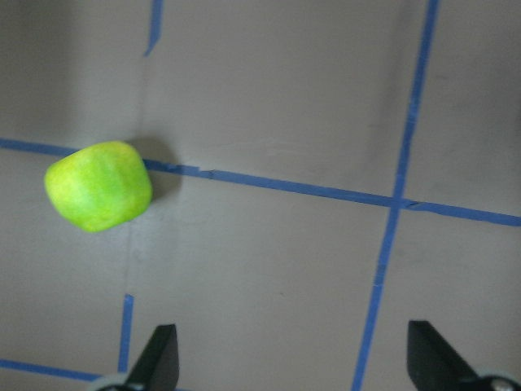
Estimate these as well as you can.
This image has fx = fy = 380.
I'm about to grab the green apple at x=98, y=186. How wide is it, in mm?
78 mm, roughly.
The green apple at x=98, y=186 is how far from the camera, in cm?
Looks like 30.3 cm.
